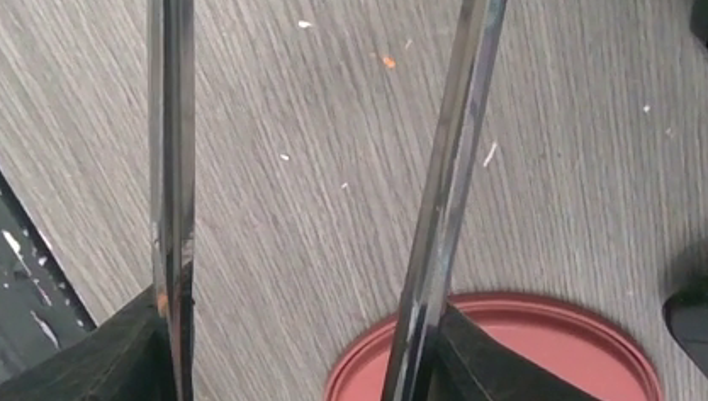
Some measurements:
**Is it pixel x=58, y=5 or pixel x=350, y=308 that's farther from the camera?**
Pixel x=350, y=308

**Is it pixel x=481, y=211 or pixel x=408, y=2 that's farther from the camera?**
Pixel x=481, y=211

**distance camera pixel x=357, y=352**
Approximately 0.305 m

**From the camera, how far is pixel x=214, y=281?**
Approximately 0.294 m

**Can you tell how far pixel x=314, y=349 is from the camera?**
Approximately 0.312 m

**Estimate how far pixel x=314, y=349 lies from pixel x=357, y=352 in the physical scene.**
Approximately 0.019 m

